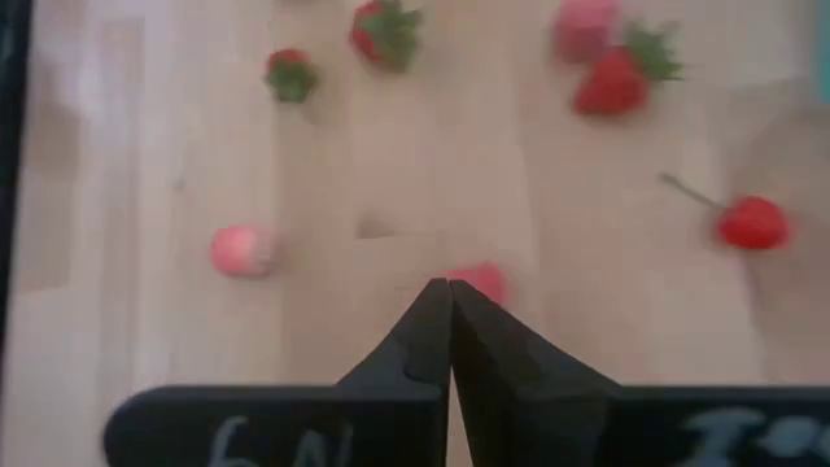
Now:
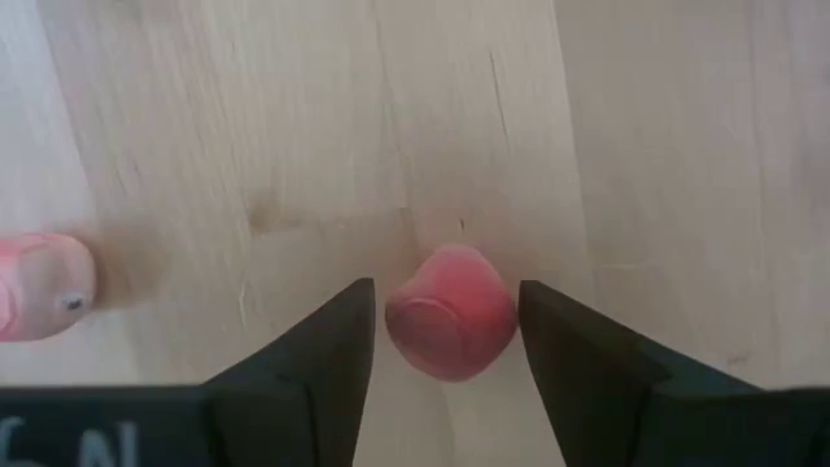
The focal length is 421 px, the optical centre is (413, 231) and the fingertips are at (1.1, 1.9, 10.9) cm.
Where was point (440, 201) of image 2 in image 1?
[459, 231]
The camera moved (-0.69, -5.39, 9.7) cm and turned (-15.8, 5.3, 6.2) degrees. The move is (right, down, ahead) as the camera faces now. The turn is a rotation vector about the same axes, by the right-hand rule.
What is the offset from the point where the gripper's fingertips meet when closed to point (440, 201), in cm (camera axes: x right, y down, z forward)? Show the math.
In image 1: (459, 231)
Lens distortion: small
With the camera's turn undone = (459, 231) rotated by (15.8, -5.3, -6.2) degrees = (414, 109)
Shift in y = 109 - 201 = -92 px
Pixels from centre = 109 - 231 = -122 px
Depth = (focal length * move down - pixels from centre * move ahead) / shift = (421 * (-5.39) - (-122) * 9.7) / (-92) = (-2269.19 - (-1183.4)) / (-92) = -1085.79 / (-92) = 11.8 cm
Right of the camera = (x - centre x) * depth / focal length = (440 - 413) * 11.8 / 421 = 0.8 cm
Down from the camera = (y - centre y) * depth / focal length = (201 - 231) * 11.8 / 421 = -0.8 cm
From the fingertips = (right, down, depth) - fingertips = (0.8, -0.8, 11.8) - (1.1, 1.9, 10.9) = (-0.3, -2.7, 0.9) cm
Would closing now pinch that exact spot? no
